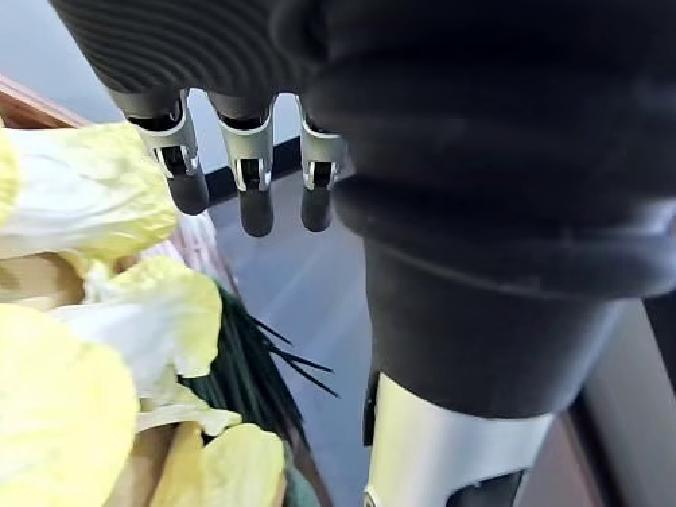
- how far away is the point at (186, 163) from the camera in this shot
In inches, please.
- 6.3 inches.
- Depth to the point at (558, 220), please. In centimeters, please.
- 5.2 centimeters.
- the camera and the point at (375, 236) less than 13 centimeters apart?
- Yep.
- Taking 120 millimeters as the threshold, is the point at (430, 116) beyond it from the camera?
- Nope.
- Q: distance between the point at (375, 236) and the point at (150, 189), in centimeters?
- 29.1 centimeters.
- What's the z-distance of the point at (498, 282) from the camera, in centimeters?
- 5.4 centimeters.
